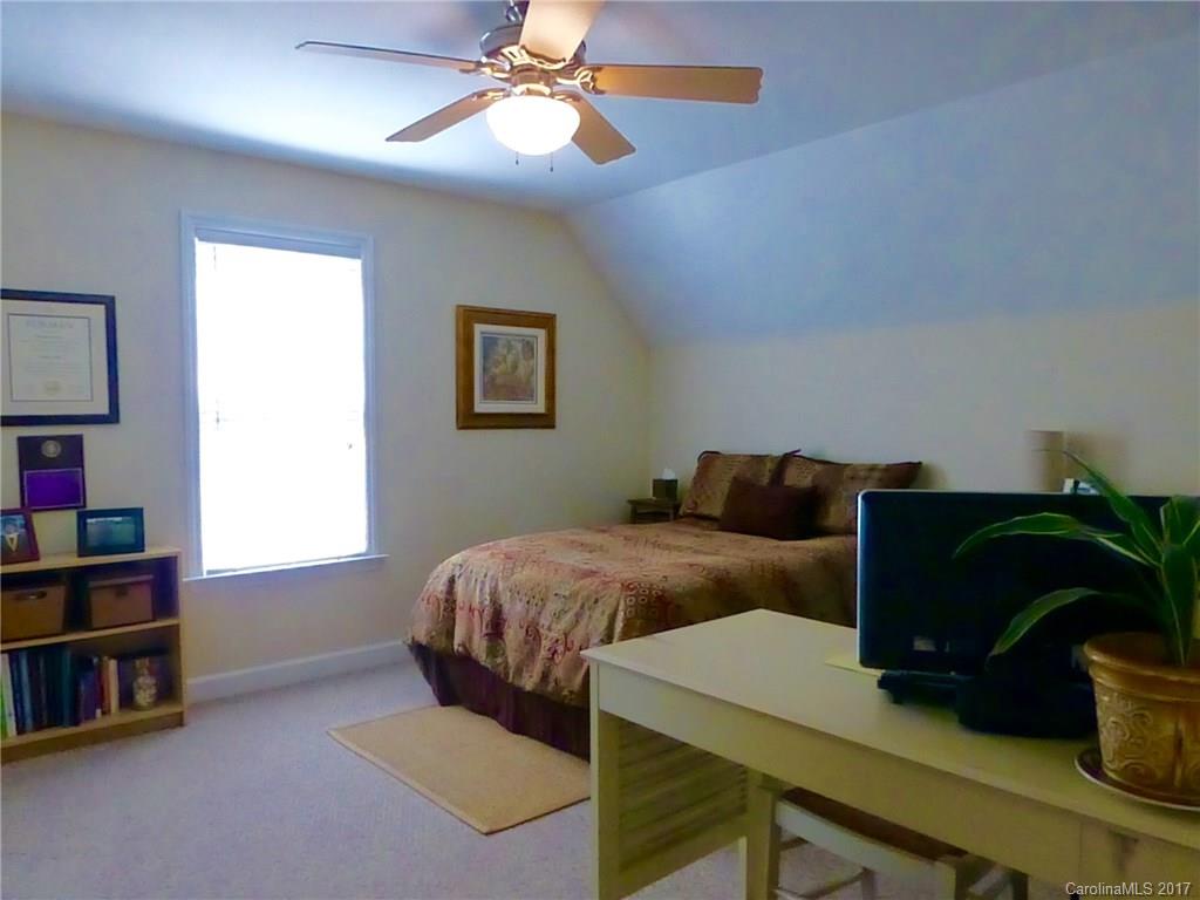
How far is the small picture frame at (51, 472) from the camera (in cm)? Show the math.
Edge pixels: (51, 434), (51, 511)
Real size ≈ 30.5 cm
Size in pixels = 511 - 434 = 77 px
Focal length ≈ 830 px
Distance from the camera = focal length · real size / size in pixels = 830 · 30.5 / 77 = 328.8 cm
